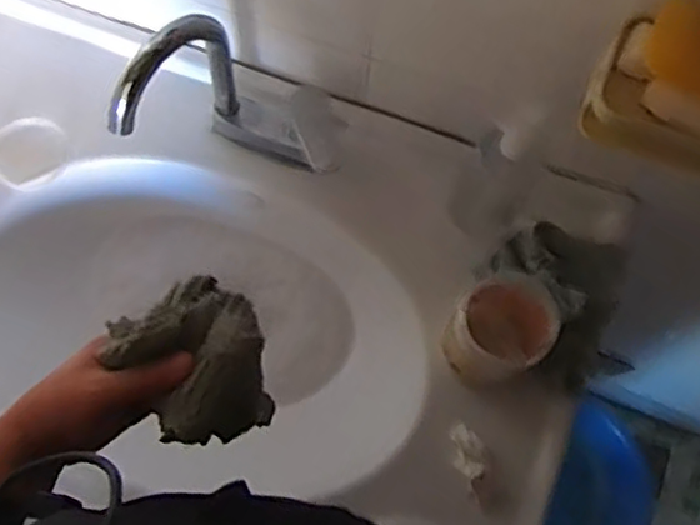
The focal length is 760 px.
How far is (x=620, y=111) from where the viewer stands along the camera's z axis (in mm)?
563

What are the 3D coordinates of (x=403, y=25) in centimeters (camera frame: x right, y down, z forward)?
(4.9, -22.1, 71.6)

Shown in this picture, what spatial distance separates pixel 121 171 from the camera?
87.7 cm

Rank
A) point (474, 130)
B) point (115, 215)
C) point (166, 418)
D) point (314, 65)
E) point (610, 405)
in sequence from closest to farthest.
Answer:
1. point (166, 418)
2. point (474, 130)
3. point (314, 65)
4. point (115, 215)
5. point (610, 405)

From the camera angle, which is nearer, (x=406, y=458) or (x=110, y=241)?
(x=406, y=458)

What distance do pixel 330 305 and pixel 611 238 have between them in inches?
12.61

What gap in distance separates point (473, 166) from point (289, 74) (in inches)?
8.78

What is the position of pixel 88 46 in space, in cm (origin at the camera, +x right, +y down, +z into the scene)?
(-33.4, -27.5, 95.5)

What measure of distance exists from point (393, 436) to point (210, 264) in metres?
0.304

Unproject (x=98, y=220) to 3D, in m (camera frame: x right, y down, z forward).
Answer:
(-0.299, -0.050, 0.892)

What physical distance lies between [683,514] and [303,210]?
3.709 feet

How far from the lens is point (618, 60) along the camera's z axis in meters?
0.557

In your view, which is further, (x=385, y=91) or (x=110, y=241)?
(x=110, y=241)

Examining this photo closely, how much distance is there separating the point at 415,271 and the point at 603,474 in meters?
0.867

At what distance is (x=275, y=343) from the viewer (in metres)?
0.898

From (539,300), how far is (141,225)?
0.485 m

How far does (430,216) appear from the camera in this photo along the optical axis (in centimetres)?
86.9

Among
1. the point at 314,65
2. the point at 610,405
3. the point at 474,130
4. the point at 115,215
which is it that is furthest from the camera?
the point at 610,405

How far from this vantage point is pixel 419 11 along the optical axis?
691 mm

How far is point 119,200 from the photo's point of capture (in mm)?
892

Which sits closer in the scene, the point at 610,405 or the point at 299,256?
the point at 299,256

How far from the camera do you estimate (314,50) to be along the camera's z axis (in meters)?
0.796

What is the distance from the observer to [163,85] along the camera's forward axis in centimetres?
96.1
